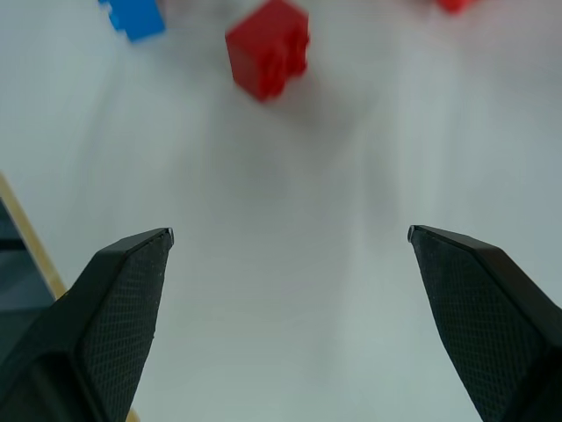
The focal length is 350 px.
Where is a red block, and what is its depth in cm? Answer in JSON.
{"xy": [266, 44], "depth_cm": 14.6}
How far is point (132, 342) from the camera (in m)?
0.073
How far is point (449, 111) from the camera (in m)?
0.174
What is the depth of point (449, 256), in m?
0.082
